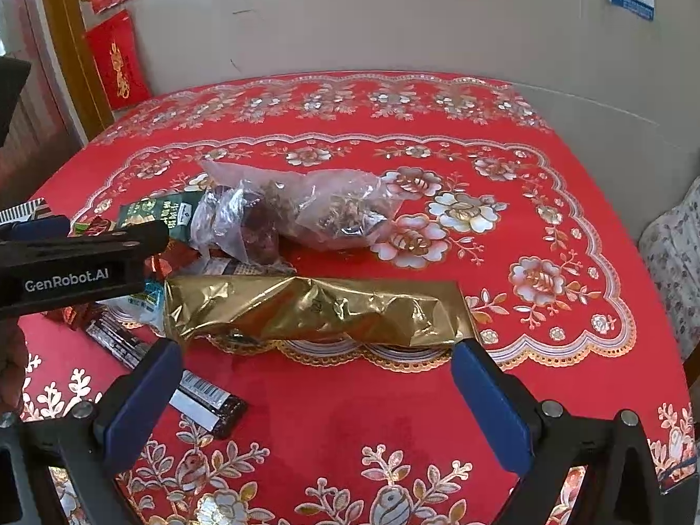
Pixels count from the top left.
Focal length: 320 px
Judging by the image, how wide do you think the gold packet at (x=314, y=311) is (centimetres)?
3.2 centimetres.

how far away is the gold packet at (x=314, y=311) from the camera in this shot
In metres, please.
0.156 metres.

